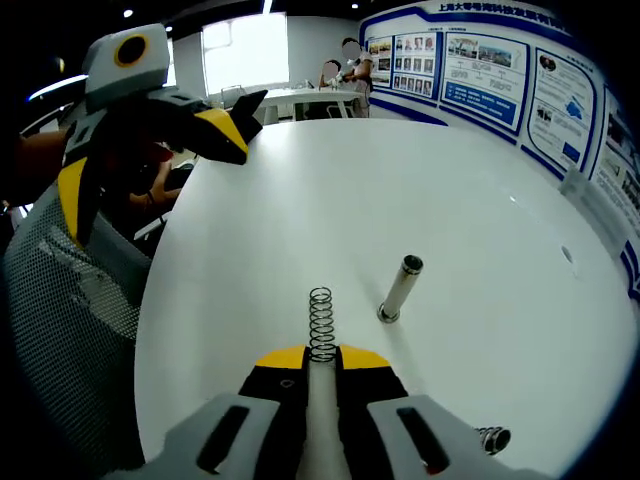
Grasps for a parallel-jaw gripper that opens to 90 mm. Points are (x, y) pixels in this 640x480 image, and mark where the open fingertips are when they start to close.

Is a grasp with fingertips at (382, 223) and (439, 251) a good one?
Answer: No

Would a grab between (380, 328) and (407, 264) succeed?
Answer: Yes

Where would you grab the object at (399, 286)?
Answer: [[363, 283], [429, 306]]

